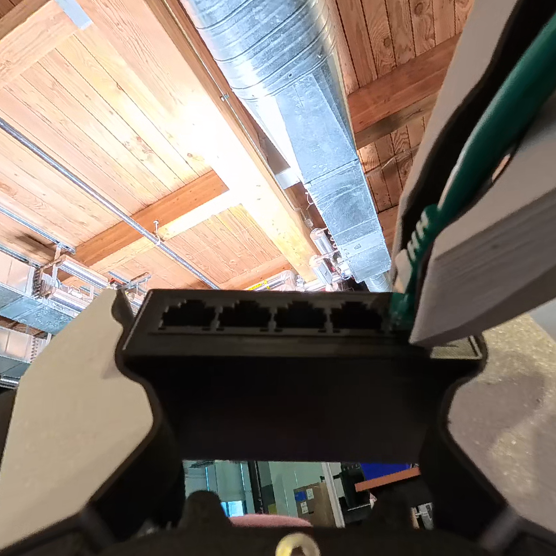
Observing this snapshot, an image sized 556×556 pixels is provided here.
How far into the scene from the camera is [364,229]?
234.1cm

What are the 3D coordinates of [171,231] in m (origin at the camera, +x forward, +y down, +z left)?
(2.794, -0.332, 0.782)

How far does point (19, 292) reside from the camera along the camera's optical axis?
2.57 metres

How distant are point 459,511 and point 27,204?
3.31 meters

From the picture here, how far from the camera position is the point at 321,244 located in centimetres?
272.4

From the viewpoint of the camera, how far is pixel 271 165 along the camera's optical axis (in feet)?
8.20

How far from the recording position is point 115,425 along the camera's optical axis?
7.1cm

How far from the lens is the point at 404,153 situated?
299.8 centimetres

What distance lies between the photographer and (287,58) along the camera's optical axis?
4.731 ft

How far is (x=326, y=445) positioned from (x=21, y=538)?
71 millimetres

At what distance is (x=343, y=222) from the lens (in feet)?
7.42

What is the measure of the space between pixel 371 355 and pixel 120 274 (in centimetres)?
374.8

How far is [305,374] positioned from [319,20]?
5.412ft

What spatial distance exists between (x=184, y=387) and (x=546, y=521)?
2.96 inches

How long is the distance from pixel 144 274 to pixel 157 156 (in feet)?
4.30

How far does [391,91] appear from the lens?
7.763 feet

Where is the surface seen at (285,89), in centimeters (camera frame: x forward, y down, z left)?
(153.7, -75.7, -3.8)

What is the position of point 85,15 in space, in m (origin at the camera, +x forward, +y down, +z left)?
(1.708, -1.112, 0.817)
